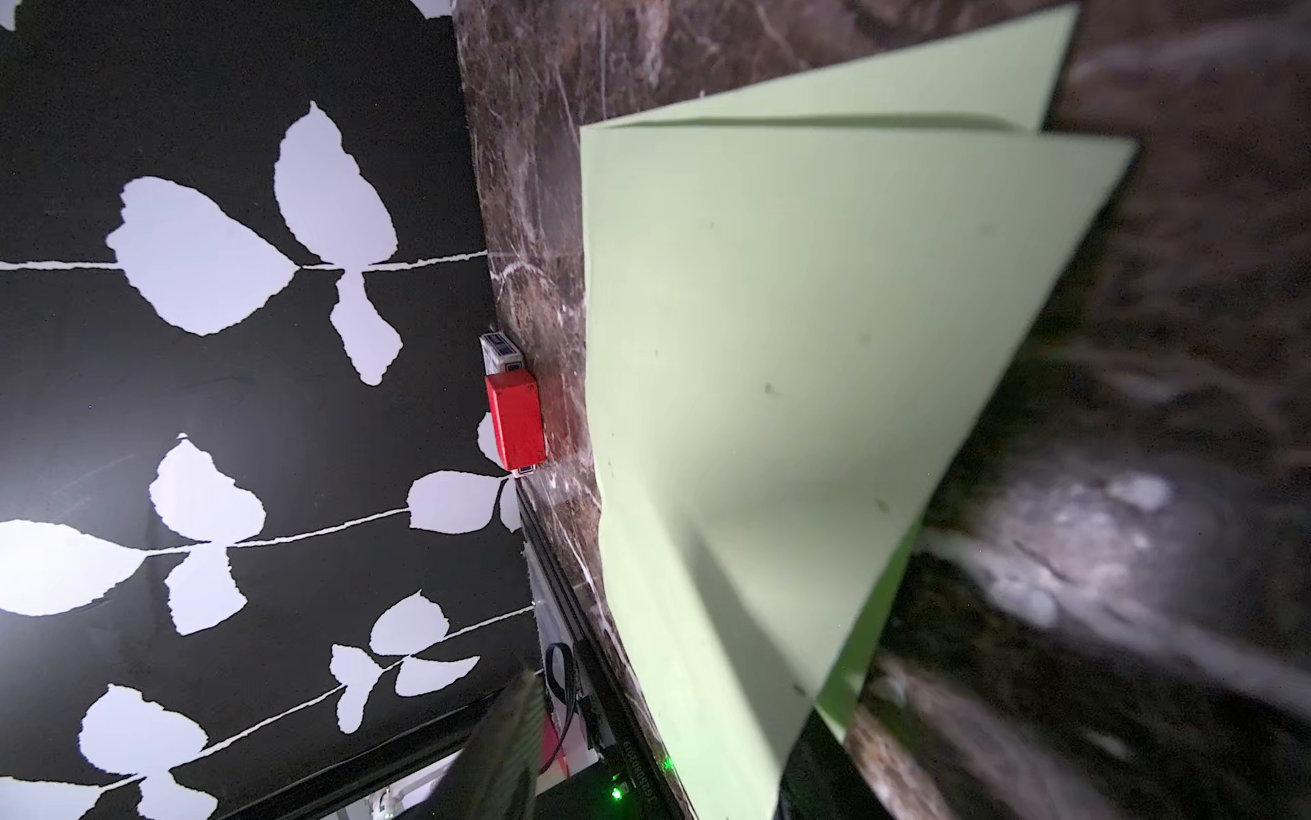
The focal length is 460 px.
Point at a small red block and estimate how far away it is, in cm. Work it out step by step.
Pixel: (512, 388)
Endpoints: (509, 372), (526, 466)
Apparent span = sqrt((526 - 509)^2 + (466 - 372)^2) = 96 px
Real span ≈ 6.2 cm
Distance = focal length * real span / apparent span = 460 * 6.2 / 96 = 29.7 cm
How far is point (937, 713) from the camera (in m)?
0.080
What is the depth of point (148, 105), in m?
0.297
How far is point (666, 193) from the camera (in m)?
0.118
